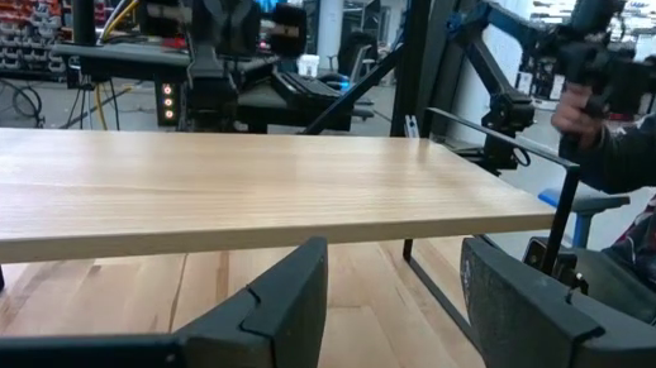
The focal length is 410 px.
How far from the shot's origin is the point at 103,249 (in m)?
0.248

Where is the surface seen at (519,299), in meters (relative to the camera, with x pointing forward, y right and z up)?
(0.072, 0.035, -0.021)

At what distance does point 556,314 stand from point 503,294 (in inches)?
0.60

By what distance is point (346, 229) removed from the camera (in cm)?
27.8

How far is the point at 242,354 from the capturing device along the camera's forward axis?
1.97 inches

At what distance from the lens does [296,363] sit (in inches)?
2.94

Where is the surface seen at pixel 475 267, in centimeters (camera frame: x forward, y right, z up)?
(9.2, 3.4, -1.9)

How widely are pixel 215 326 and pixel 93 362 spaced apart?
2.6cm

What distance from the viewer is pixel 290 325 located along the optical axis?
69 millimetres

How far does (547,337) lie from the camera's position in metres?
0.064

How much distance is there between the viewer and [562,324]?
0.060 meters

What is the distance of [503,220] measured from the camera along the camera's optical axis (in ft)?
0.992

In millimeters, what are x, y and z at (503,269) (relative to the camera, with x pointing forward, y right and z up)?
(82, 36, -18)

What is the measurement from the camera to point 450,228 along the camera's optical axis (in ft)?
0.968

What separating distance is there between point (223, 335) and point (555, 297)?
0.183ft

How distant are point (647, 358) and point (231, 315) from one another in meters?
0.057
